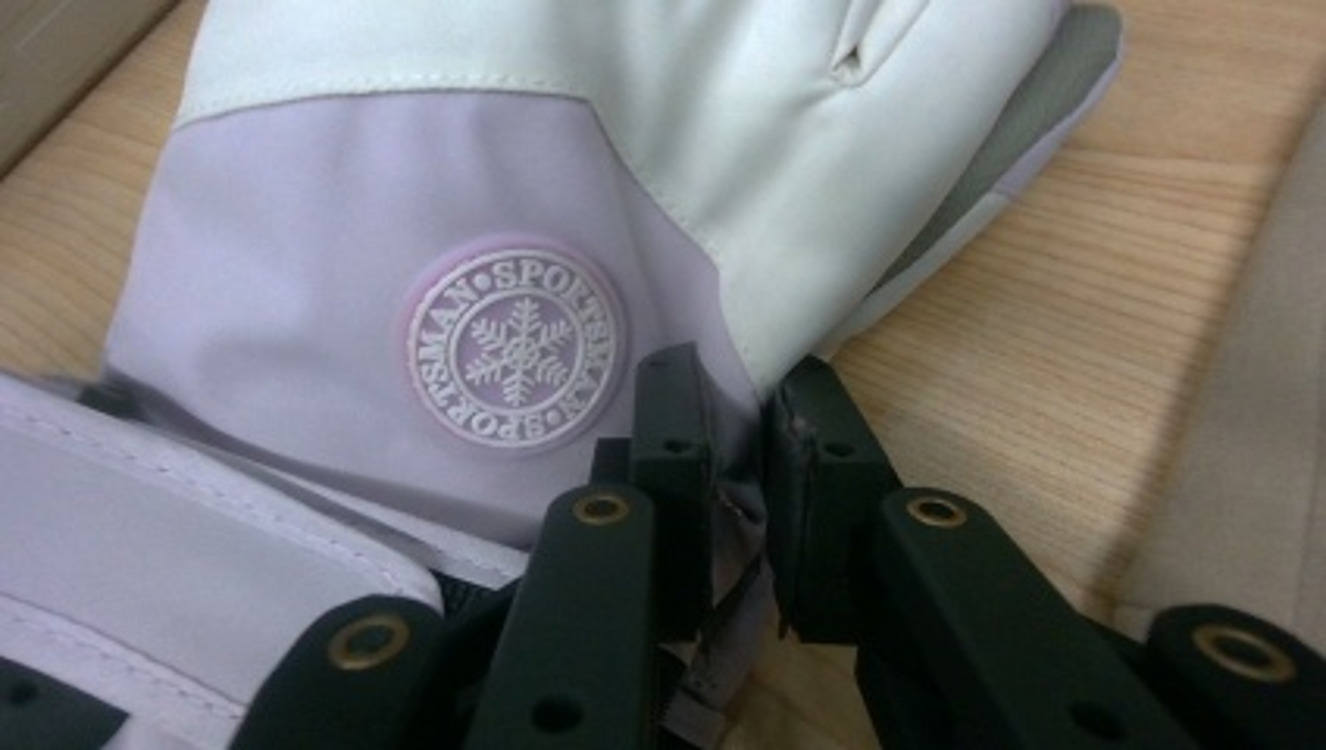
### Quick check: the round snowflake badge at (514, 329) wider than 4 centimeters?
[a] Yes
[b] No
[b]

